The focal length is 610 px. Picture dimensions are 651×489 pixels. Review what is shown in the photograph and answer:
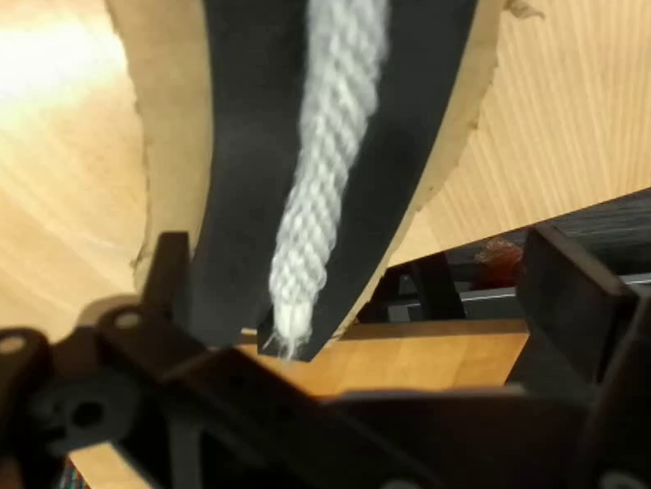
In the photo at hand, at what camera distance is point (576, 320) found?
143 mm

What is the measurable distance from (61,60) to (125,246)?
0.360ft

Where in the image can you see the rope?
(336, 116)

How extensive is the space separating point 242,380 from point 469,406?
0.035m

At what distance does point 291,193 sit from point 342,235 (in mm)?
27

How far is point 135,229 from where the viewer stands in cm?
29.5

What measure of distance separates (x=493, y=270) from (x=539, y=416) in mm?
1649

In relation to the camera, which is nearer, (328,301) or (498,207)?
(328,301)

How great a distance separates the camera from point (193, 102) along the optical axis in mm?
180

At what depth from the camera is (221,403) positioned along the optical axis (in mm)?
84

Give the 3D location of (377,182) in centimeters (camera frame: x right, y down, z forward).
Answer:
(1.6, -1.9, 18.6)

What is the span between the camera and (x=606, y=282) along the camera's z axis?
0.134 metres

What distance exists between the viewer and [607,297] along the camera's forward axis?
0.438 feet

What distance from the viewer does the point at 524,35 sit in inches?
9.22

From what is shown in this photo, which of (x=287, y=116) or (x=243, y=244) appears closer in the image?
(x=287, y=116)

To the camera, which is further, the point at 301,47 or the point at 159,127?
the point at 159,127

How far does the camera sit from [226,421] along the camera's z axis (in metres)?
0.084

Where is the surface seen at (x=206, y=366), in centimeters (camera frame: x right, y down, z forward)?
(-1.8, 1.8, 9.1)
